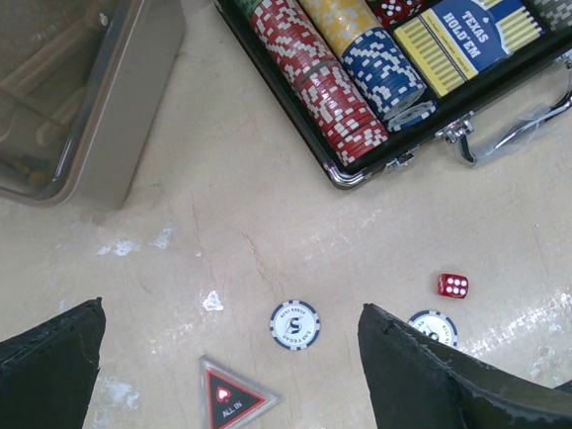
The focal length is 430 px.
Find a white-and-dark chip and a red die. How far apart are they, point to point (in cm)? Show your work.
White-and-dark chip: at (295, 321), depth ≈ 34.3 cm
Red die: at (452, 284), depth ≈ 31.8 cm
Difference in the image plane ≈ 12.1 cm
Depth difference = 34.3 − 31.8 = 2.5 cm
Total distance = √(difference in the image plane² + depth difference²) = √(12.1² + 2.5²) = 12.4 cm
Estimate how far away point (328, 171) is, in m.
0.32
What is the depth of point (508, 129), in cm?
33.9
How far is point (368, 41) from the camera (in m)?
0.31
